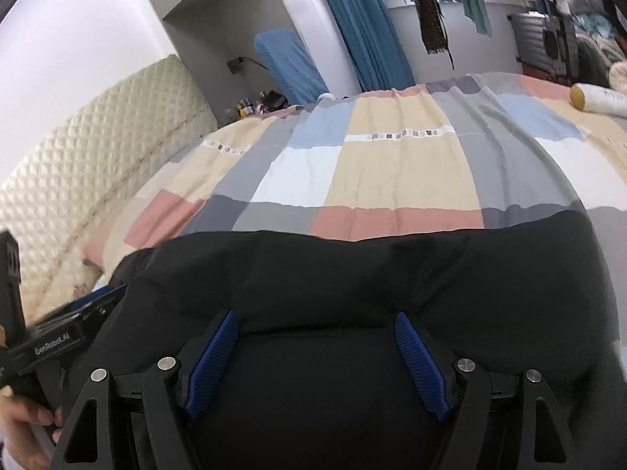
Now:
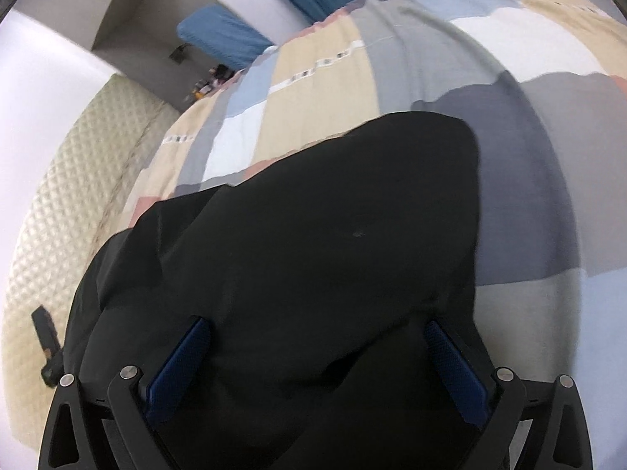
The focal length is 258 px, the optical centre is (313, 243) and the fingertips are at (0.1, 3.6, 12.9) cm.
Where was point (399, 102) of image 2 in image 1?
[495, 199]
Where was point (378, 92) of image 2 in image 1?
[476, 184]
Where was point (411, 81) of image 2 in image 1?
[506, 184]
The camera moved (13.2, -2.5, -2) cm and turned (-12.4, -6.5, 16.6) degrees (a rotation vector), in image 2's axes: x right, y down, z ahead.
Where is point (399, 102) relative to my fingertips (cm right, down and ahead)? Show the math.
In image 1: (495, 199)
Lens distortion: too large to triangulate
Depth by eye ~ 23.1 cm
Right of the camera ~ 9.0 cm
Down from the camera ~ -14.9 cm
From the fingertips = (right, down, depth) - fingertips = (9.0, -14.9, 23.1) - (0.1, 3.6, 12.9) = (8.9, -18.5, 10.2) cm
If I closed now, would that point be between the fingertips? no
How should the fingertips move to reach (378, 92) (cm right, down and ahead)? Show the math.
In image 1: (476, 184)
Lens distortion: too large to triangulate
Depth by eye ~ 25.8 cm
Right of the camera ~ 7.6 cm
Down from the camera ~ -17.8 cm
From the fingertips = (right, down, depth) - fingertips = (7.6, -17.8, 25.8) - (0.1, 3.6, 12.9) = (7.5, -21.4, 12.9) cm
If I closed now, would that point be between the fingertips? no
